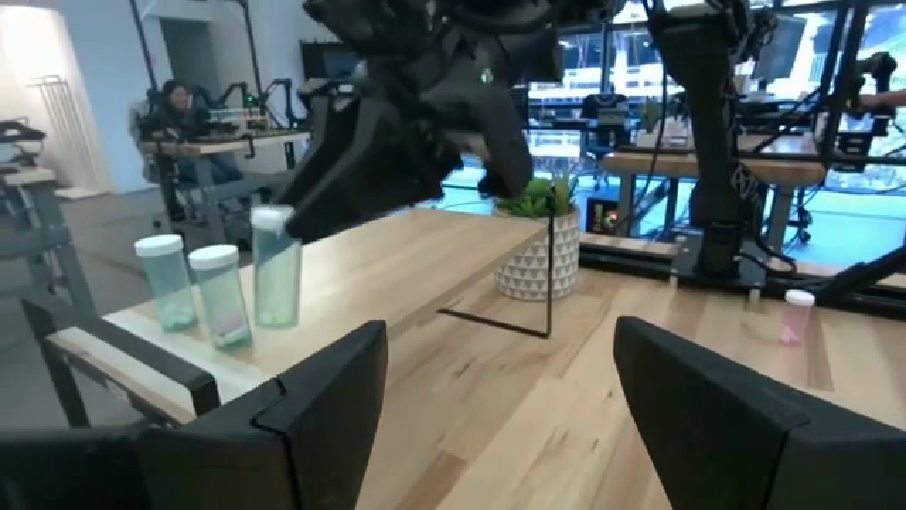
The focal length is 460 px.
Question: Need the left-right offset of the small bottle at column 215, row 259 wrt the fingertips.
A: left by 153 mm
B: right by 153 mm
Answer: A: left by 153 mm

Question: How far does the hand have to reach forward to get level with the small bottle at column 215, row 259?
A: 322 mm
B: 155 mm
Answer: B: 155 mm

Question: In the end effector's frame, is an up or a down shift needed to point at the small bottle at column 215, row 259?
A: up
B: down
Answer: B: down

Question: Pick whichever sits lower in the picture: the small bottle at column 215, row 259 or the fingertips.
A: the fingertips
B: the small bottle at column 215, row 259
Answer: A: the fingertips

